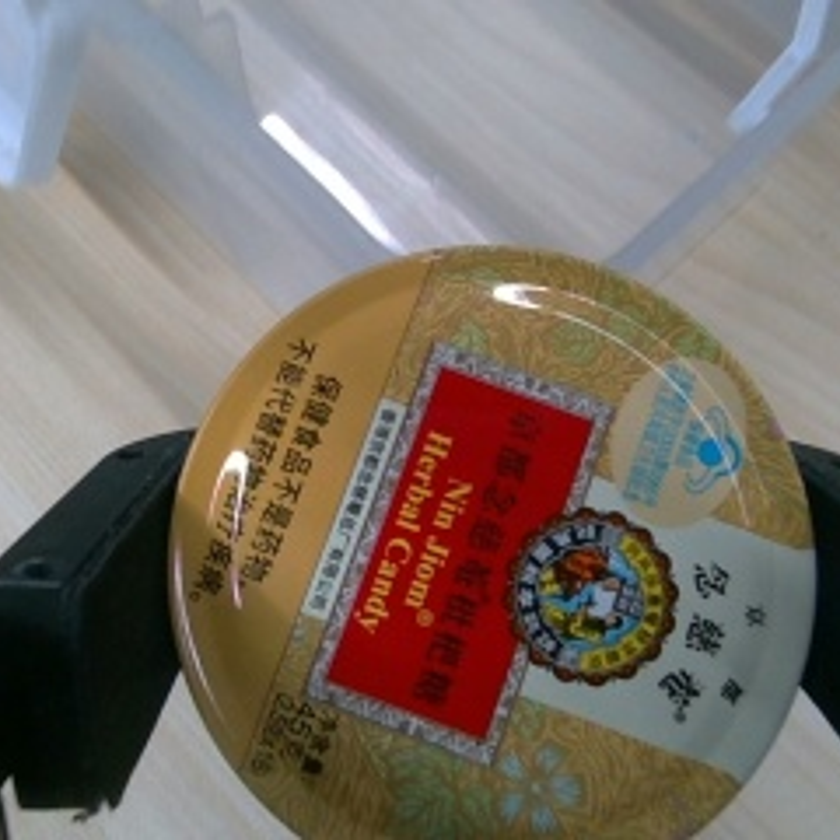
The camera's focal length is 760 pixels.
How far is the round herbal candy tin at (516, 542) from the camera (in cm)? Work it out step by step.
Physical span: about 6.0 cm
Edges: (173, 542), (810, 542)
Span in pixels = 810 - 173 = 637 px
Distance = focal length * physical span / span in pixels = 760 * 6.0 / 637 = 7.2 cm
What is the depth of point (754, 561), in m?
0.071
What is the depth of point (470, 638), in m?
0.070
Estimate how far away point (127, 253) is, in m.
0.244
